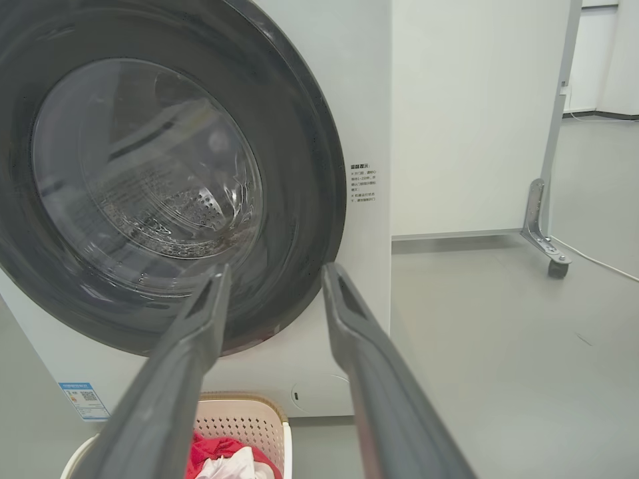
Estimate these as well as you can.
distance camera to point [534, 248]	1.144 meters
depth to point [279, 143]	0.370 meters
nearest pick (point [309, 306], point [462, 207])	point [309, 306]
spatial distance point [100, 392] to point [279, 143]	0.552 meters
